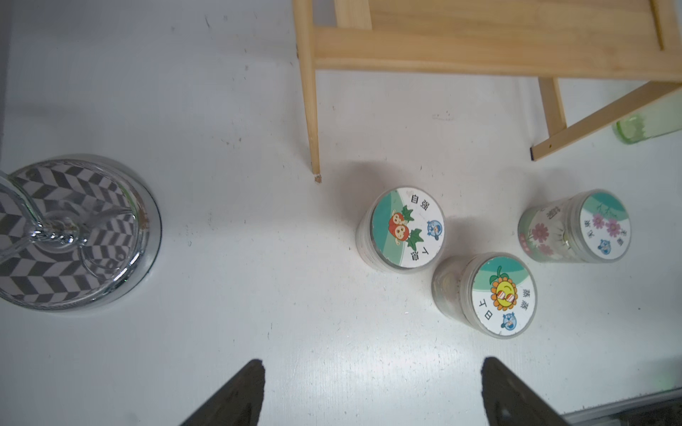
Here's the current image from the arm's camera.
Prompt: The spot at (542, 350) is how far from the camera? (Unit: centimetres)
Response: 34.2 cm.

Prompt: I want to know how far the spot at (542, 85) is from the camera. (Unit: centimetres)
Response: 37.7 cm.

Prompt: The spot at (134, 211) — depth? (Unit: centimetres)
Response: 24.9 cm.

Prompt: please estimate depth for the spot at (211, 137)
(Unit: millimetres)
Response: 290 mm.

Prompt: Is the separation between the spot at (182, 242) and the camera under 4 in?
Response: Nope.

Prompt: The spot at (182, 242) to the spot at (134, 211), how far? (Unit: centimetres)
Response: 5.1 cm.

